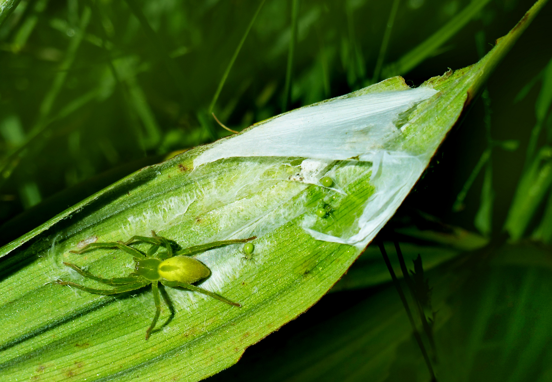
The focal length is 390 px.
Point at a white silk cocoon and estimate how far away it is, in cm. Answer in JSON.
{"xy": [341, 143], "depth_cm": 5.9}
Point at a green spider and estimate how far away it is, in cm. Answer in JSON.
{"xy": [156, 269], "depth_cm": 6.4}
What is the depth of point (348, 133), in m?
0.059
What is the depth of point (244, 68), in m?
0.093
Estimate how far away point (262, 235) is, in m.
0.061
